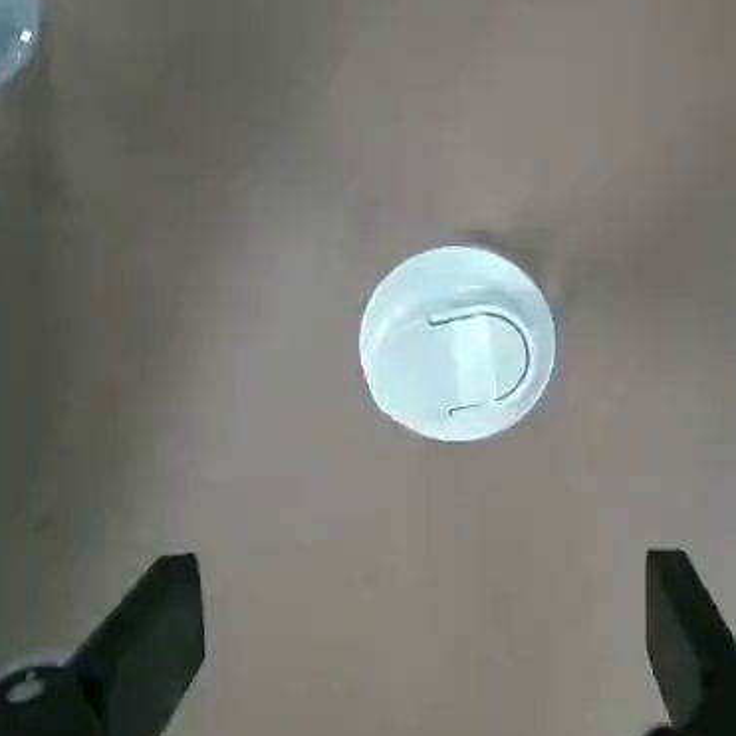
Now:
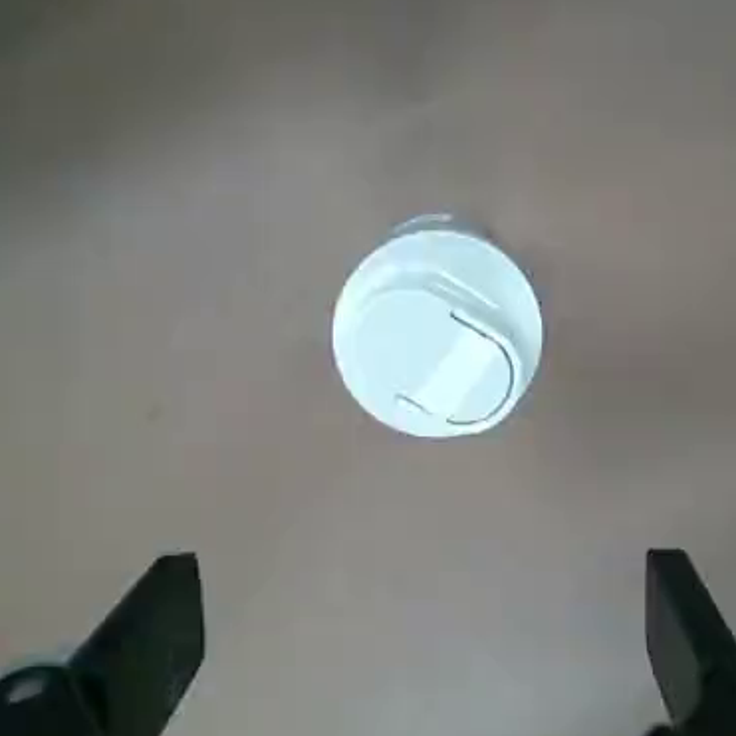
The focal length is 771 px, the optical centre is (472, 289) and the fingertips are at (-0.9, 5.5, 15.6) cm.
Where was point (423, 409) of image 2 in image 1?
[475, 405]
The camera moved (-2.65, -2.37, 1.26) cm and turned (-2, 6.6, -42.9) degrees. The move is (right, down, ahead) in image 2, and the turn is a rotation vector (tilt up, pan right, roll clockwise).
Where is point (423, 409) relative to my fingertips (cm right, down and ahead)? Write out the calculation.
Same point in image 1: (475, 405)
Lens distortion: small
Without the rotation = (475, 405) rotated by (2, -6.6, 42.9) degrees = (323, 320)
Shift in x = 323 - 423 = -100 px
Pixels from centre = 323 - 472 = -149 px
Depth = (focal length × move right - pixels from centre × move ahead) / shift = (771 × (-2.65) - (-149) × 1.26) / (-100) = (-2043.15 - (-187.74)) / (-100) = -1855.41 / (-100) = 18.6 cm
Right of the camera = (x - centre x) × depth / focal length = (423 - 472) × 18.6 / 771 = -1.2 cm
Down from the camera = (y - centre y) × depth / focal length = (409 - 289) × 18.6 / 771 = 2.9 cm
Offset = (right, down, depth) - fingertips = (-1.2, 2.9, 18.6) - (-0.9, 5.5, 15.6) = (-0.3, -2.6, 3.0) cm
Between the fingers? no
